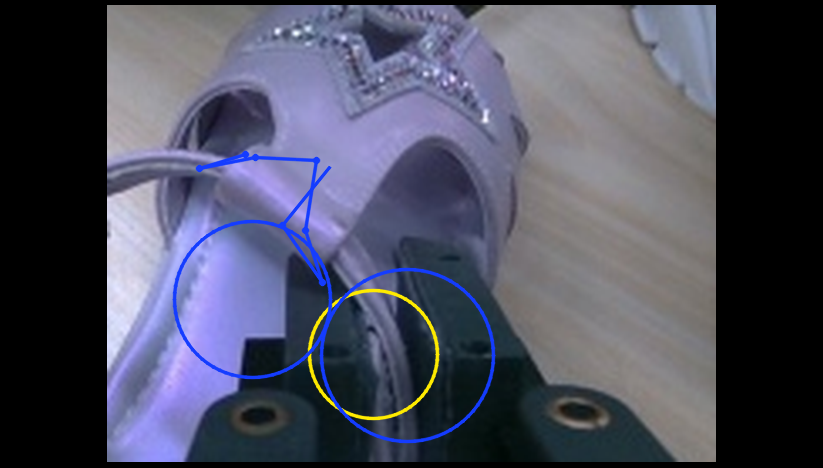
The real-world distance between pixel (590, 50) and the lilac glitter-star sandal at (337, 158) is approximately 14.3 cm.
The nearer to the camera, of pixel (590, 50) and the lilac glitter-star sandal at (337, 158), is the lilac glitter-star sandal at (337, 158).
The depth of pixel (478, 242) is 12.7 cm.
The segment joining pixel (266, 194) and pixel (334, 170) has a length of 1.0 cm.
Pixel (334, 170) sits 9.5 cm from the camera.
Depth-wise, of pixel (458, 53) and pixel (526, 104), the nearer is pixel (458, 53).
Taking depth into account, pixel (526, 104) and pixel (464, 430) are 13.8 cm apart.
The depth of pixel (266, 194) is 9.0 cm.
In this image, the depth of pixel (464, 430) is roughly 7.8 cm.
